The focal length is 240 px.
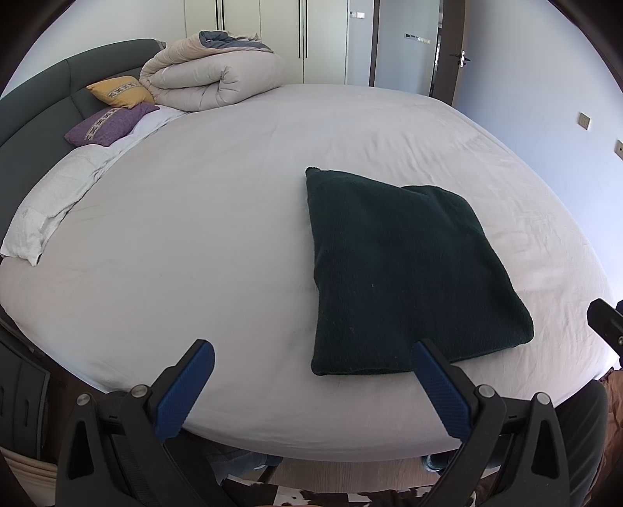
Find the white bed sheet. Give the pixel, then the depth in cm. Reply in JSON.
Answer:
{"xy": [195, 218], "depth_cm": 32.2}

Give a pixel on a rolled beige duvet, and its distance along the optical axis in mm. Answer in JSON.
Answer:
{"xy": [210, 78], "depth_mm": 783}

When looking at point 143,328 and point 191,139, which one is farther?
point 191,139

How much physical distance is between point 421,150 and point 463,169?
0.378ft

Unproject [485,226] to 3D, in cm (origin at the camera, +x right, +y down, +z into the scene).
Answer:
(29.5, -7.1, 31.8)

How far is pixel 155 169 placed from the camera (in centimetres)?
46.5

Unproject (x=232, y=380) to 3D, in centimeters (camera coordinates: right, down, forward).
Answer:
(-6.8, 9.8, 18.4)

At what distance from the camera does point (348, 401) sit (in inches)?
6.87

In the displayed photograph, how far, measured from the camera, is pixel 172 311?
0.225 metres

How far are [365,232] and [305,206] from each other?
10.3 cm

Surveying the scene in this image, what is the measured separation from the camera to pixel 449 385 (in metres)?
0.073

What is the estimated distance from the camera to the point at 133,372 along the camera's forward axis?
6.95 inches

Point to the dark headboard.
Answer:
[35, 109]

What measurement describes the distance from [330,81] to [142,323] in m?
2.477

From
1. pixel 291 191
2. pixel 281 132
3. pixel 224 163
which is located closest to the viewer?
pixel 291 191

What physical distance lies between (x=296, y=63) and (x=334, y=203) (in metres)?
2.292

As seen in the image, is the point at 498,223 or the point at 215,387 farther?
the point at 498,223

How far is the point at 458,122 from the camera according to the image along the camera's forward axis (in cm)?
72.4

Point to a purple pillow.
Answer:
[107,125]

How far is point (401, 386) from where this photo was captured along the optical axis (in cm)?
18.0

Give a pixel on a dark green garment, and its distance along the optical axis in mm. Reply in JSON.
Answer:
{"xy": [401, 269], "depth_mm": 248}

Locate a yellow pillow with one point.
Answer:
[119,92]

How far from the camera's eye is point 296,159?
1.425 ft
